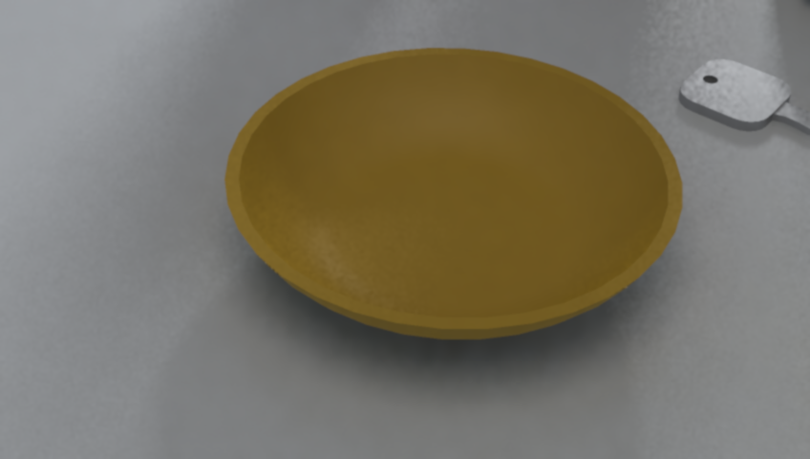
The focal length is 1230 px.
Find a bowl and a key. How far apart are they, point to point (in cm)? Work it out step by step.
Bowl: at (454, 191), depth ≈ 28.6 cm
Key: at (740, 97), depth ≈ 32.0 cm
Gap across the image ≈ 8.0 cm
Depth gap = 32.0 − 28.6 = 3.4 cm
Distance = √(gap across the image² + depth gap²) = √(8.0² + 3.4²) = 8.7 cm
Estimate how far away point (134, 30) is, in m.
0.347
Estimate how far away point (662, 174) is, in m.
0.266
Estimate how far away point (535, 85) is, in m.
0.297
